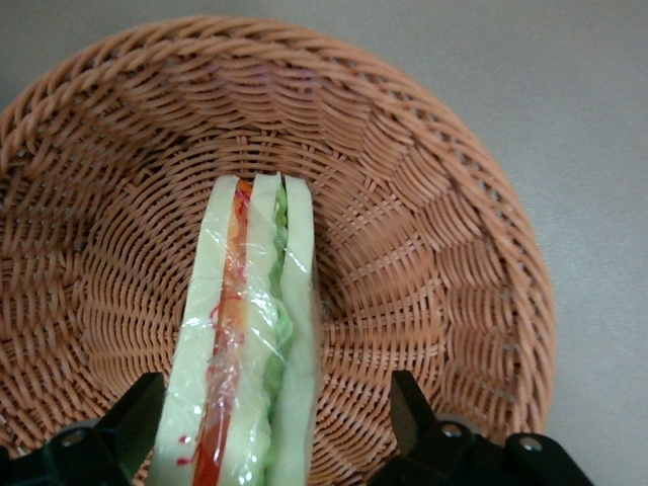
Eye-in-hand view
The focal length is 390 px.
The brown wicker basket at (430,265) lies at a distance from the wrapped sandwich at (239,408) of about 12.0 centimetres.
